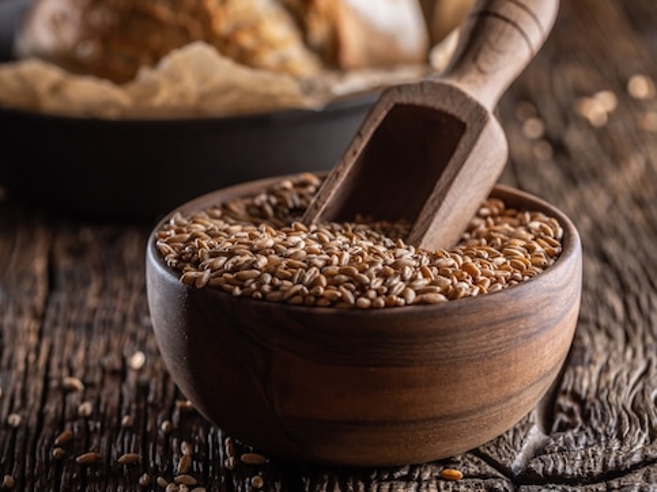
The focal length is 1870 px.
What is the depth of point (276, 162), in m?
0.708
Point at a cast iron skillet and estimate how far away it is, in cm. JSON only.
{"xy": [114, 146], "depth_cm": 70.3}
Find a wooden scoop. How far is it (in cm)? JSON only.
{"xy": [444, 121], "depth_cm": 58.1}
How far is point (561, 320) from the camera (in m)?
0.529
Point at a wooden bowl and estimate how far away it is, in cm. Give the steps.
Location: (367, 359)
Edge pixels: (167, 367), (567, 351)
Size in pixels = √((567 − 167)² + (367 − 351)²) = 400 px
Actual size ≈ 11.1 cm
Depth = focal length × actual size ÷ size in pixels = 1870 × 11.1 ÷ 400 = 51.9 cm
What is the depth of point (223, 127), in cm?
69.2
